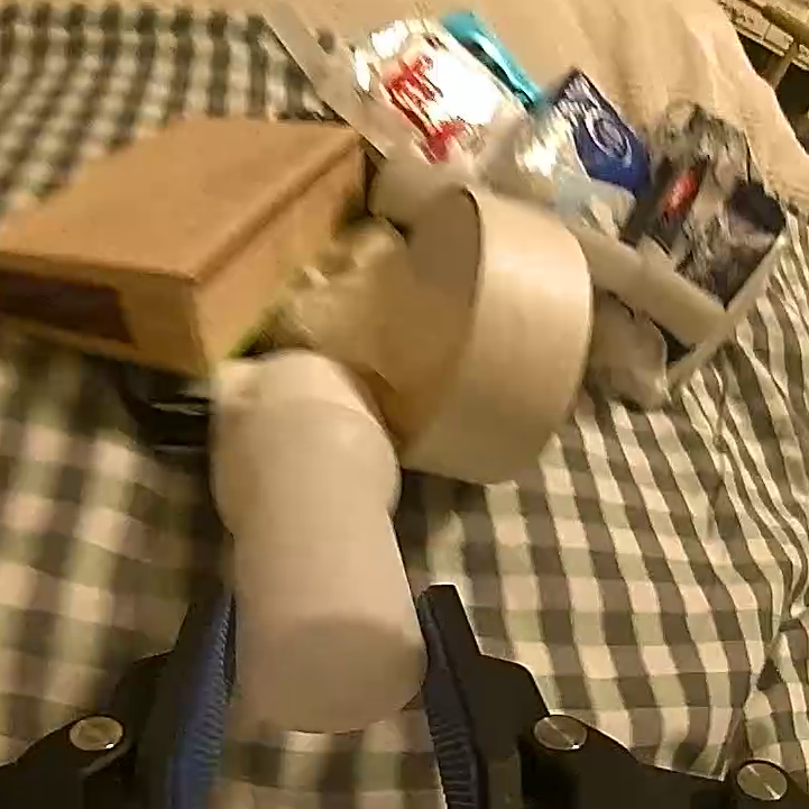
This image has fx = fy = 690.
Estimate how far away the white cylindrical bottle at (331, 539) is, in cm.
12.4
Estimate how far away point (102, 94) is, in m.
0.279
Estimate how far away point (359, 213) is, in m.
0.229
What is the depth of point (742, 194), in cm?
23.4
